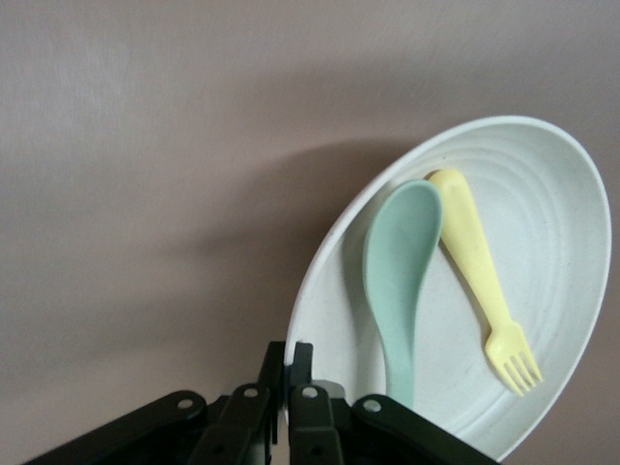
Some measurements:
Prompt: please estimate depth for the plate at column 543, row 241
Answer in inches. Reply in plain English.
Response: Looks like 8.3 inches.

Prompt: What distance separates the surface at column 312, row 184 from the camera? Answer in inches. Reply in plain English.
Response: Somewhere near 8.6 inches.

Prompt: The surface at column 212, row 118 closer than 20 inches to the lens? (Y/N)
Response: Y

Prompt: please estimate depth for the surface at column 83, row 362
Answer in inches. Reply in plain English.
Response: 9.1 inches or so.

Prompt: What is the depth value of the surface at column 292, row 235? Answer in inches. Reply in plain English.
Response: 9.0 inches from the camera.

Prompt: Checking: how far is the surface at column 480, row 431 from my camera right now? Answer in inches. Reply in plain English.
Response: It's roughly 9.1 inches from the lens.

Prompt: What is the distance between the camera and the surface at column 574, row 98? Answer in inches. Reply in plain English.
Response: Roughly 9.0 inches from the viewpoint.

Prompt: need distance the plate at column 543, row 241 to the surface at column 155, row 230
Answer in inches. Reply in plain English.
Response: roughly 8.6 inches

